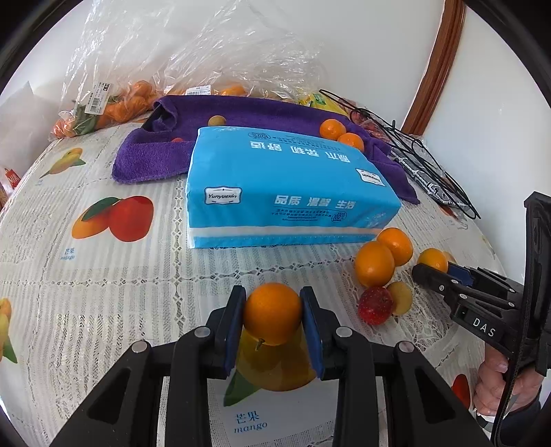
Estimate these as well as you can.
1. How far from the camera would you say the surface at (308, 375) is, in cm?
Somewhere near 10 centimetres.
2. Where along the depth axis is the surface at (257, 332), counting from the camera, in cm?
The camera is 10 centimetres from the surface at (257, 332).
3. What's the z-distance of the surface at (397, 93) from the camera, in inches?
18 inches from the camera.
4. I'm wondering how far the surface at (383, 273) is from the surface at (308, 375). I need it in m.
approx 0.09 metres
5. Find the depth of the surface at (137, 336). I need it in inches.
Roughly 4 inches from the viewpoint.
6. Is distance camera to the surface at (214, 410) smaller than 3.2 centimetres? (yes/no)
No.
